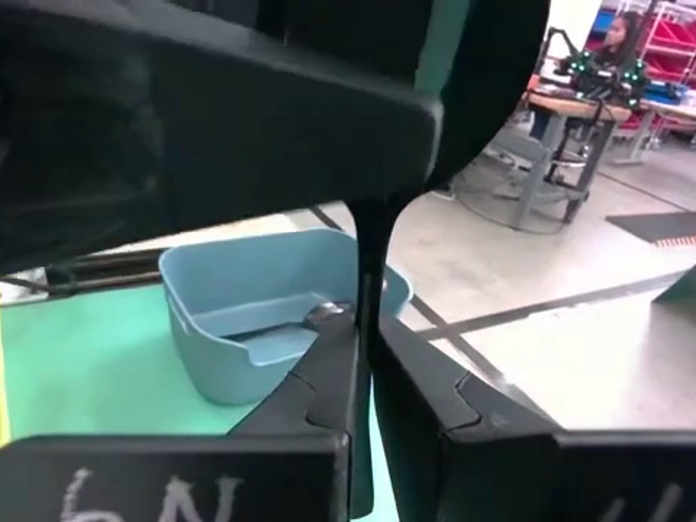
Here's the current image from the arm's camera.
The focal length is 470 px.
Check whether the spot at (129, 261) lies at a greater depth than the spot at (50, 193).
yes
Tell me the distance between the spot at (519, 299) and the spot at (637, 166). Give it in cm.
394.6 cm
How far is the spot at (505, 326) from where the picture was taken (cm)?
212.2 cm
Quick sanity check: the spot at (380, 86) more than 4 cm out from the camera?
yes
Quick check: how far is the spot at (274, 413) from the spot at (129, 261) (cm)?
48.6 cm
Find which of the spot at (274, 413) and the spot at (637, 166) lies farther from the camera.
the spot at (637, 166)
